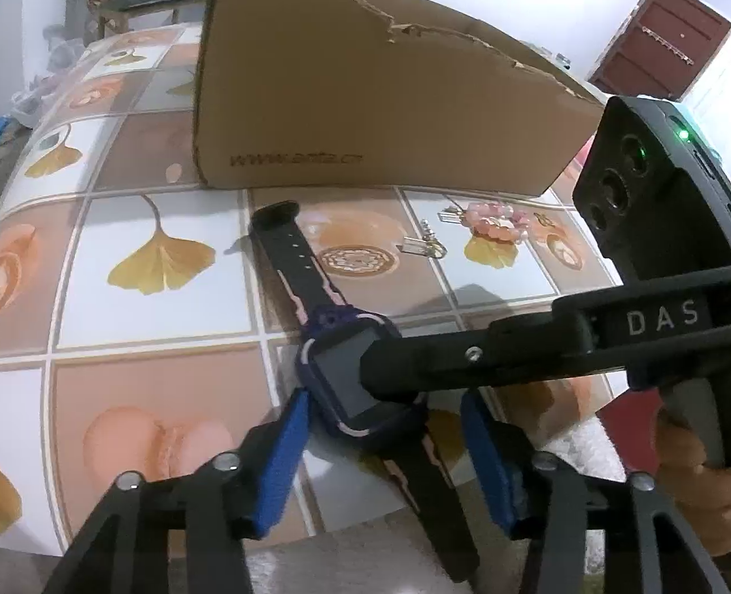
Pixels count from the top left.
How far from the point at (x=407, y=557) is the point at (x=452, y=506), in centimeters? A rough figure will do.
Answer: 3
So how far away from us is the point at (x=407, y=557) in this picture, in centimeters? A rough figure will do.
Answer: 10
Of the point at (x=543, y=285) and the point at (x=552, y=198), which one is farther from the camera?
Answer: point at (x=552, y=198)
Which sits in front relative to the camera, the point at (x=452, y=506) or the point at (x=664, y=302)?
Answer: point at (x=664, y=302)
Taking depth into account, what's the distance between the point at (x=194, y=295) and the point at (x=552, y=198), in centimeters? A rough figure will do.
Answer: 33
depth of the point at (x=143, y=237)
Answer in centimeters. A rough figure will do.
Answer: 15
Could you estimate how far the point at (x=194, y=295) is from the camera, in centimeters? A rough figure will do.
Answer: 14
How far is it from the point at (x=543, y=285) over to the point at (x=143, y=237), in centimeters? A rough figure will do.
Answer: 24
